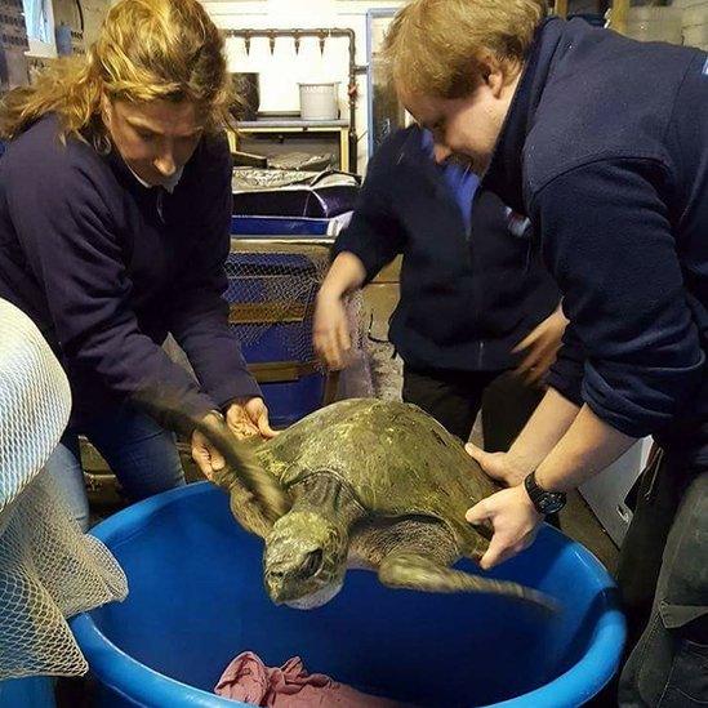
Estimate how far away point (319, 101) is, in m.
4.43
